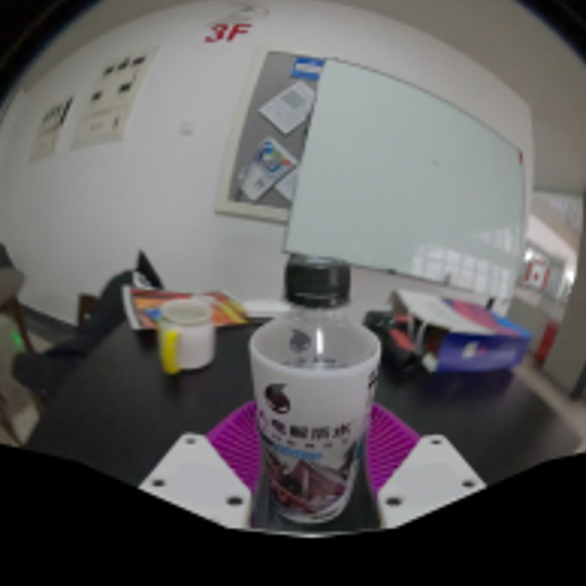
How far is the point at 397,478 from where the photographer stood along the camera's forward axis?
0.233ft

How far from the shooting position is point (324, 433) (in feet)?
0.327

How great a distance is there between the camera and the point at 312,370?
91mm

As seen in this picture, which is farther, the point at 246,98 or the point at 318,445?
the point at 246,98

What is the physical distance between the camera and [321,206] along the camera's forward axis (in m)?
0.909

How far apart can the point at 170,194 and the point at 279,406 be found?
1.445 metres

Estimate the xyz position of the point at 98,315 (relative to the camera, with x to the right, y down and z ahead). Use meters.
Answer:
(-0.547, 0.059, 0.582)

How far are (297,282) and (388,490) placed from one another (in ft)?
0.278

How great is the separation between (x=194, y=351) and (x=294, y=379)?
311mm

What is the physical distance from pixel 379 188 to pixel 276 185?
0.560m

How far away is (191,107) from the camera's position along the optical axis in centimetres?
110.0

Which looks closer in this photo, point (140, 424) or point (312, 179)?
point (140, 424)

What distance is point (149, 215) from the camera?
4.169 feet

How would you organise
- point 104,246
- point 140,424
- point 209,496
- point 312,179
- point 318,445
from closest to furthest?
point 209,496 < point 318,445 < point 140,424 < point 312,179 < point 104,246

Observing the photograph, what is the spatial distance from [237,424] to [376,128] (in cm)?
109.1

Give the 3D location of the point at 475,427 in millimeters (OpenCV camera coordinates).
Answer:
(305, 228, 321)

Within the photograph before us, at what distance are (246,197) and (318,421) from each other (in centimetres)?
131.4

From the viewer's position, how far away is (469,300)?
1462 mm

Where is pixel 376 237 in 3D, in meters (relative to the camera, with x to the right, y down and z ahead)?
(0.307, -0.210, 0.936)

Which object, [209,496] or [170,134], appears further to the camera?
[170,134]

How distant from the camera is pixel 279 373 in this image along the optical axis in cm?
9.4

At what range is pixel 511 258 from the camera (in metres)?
0.994

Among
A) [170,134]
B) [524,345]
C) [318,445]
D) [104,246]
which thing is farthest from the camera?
[104,246]
